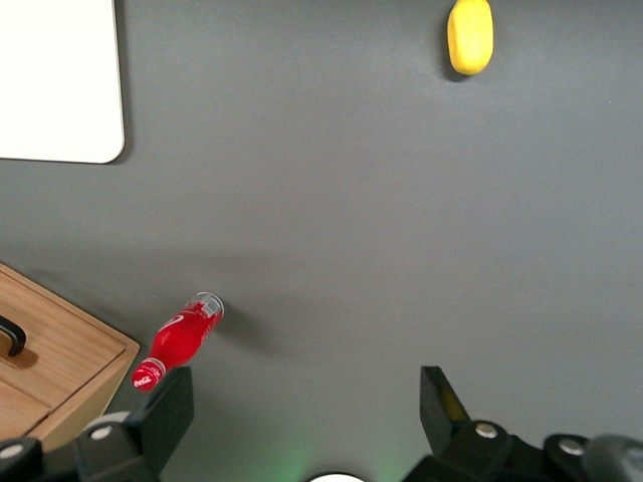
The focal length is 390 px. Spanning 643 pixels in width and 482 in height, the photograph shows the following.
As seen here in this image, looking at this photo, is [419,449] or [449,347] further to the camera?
[419,449]

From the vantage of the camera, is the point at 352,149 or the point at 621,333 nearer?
the point at 352,149

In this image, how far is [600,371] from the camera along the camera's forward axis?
57.7 centimetres

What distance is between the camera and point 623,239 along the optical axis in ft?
1.723

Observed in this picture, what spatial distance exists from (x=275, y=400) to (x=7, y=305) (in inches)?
15.61

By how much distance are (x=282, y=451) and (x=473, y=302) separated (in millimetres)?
394

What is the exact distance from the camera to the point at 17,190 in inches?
21.44

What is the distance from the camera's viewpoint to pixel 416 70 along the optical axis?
0.481 metres

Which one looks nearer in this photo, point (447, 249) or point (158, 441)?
point (158, 441)

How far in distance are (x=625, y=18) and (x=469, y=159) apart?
23.6 centimetres

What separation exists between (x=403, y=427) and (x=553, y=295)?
1.004ft

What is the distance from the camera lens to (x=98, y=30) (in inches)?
19.01

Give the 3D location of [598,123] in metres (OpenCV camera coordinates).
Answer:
(0.347, -0.151, 0.489)

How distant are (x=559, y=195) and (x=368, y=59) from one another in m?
0.309

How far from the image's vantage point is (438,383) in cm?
12.0

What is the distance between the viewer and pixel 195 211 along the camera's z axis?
1.773ft

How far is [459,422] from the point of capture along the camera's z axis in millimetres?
104

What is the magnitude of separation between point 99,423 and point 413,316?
19.95 inches

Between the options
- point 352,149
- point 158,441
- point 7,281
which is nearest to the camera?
point 158,441

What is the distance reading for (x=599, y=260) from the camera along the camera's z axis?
0.534 meters

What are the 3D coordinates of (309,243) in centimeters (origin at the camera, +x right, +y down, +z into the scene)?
(-2.3, 0.3, 54.5)

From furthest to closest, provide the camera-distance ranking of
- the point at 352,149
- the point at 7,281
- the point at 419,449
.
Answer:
the point at 419,449 > the point at 7,281 > the point at 352,149

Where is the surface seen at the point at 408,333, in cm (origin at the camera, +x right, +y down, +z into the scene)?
(12.2, 13.7, 57.4)
